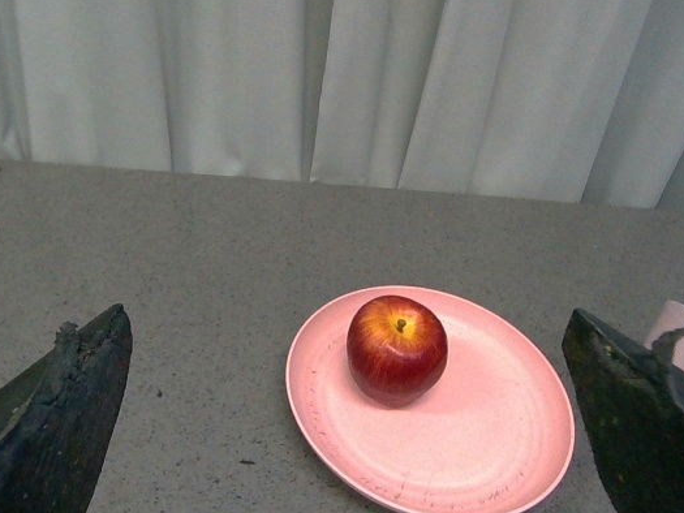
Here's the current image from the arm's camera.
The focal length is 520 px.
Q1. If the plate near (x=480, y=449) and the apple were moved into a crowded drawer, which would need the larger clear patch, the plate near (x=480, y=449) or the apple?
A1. the plate

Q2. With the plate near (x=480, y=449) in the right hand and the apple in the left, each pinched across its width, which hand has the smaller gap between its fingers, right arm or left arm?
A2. left arm

